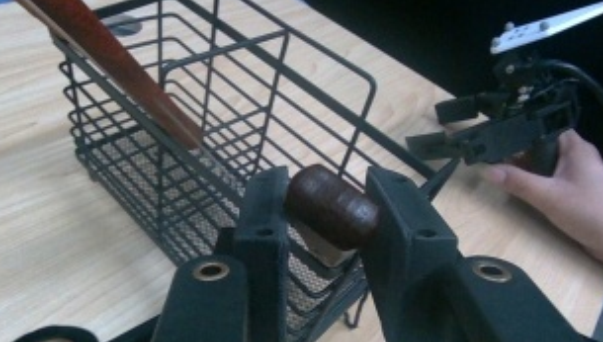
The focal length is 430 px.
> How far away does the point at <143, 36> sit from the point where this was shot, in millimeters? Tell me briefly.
The range from the camera to the point at <143, 36> is 457 mm.
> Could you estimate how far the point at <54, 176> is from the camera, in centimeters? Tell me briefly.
In this image, the depth of the point at <54, 176> is roughly 30.3 cm.
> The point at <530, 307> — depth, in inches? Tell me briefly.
The range from the camera to the point at <530, 307> is 2.4 in.
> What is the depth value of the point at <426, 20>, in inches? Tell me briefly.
In this image, the depth of the point at <426, 20> is roughly 51.7 in.
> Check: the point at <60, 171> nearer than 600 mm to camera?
Yes
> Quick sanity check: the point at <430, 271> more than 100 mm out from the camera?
No
